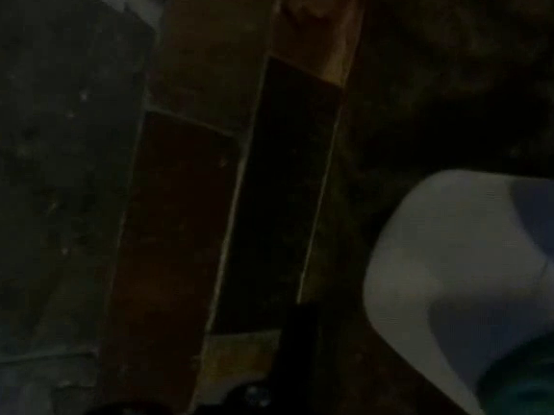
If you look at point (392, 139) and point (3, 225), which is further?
point (392, 139)

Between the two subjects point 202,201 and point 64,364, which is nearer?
point 64,364

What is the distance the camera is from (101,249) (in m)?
0.20

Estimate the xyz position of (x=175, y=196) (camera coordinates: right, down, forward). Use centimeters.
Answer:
(-3.0, -0.3, 22.2)

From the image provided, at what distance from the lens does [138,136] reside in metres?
0.21

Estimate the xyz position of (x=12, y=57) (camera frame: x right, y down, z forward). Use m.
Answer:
(-0.059, -0.034, 0.172)

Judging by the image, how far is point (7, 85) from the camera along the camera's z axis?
0.17 m

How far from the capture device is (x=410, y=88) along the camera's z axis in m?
0.27

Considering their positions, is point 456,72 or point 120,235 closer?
point 120,235

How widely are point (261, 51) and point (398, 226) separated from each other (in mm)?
81

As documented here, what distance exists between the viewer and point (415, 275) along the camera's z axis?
19.2 cm

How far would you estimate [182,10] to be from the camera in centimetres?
21.1

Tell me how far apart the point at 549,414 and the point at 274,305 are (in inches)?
5.58

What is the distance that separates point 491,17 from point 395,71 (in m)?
0.04

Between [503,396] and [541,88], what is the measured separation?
0.424ft

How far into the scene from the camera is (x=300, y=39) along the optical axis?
0.26 meters

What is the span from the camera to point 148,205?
21.4cm
